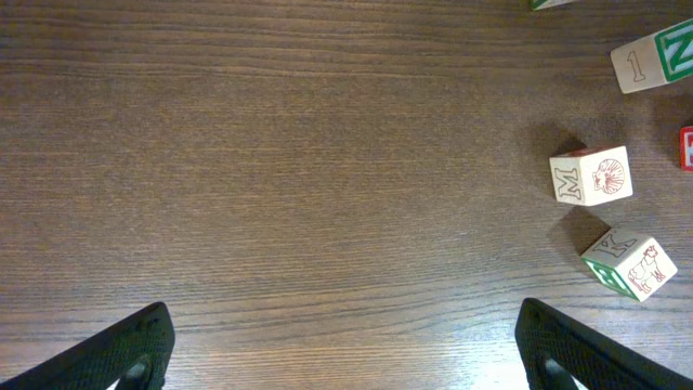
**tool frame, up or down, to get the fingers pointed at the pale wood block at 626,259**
down

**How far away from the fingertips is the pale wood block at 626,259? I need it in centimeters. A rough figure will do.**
21

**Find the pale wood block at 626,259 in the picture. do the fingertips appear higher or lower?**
lower

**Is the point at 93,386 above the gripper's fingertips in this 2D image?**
no

